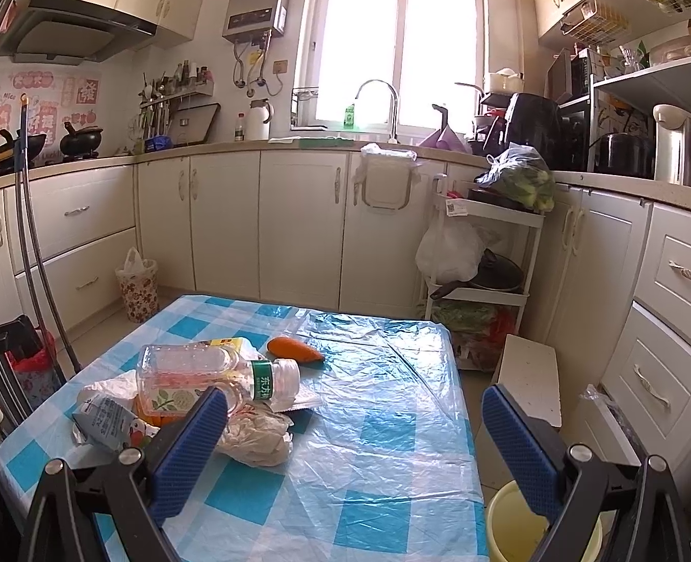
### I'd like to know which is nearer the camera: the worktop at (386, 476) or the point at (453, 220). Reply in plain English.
Looking at the worktop at (386, 476) and the point at (453, 220), the camera sits closer to the worktop at (386, 476).

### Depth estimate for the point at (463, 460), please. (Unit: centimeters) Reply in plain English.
Along the camera's viewing axis, the point at (463, 460) is 25.1 centimeters out.

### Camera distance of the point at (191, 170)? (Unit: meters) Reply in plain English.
In camera coordinates, the point at (191, 170) has a depth of 1.256 meters.

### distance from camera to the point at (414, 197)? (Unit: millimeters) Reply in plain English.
Relative to the camera, the point at (414, 197) sits at a depth of 1135 millimeters.

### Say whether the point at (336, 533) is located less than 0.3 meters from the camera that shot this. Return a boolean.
True

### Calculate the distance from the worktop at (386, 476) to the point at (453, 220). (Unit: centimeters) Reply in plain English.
As the crow flies, the worktop at (386, 476) to the point at (453, 220) is 82.7 centimeters.

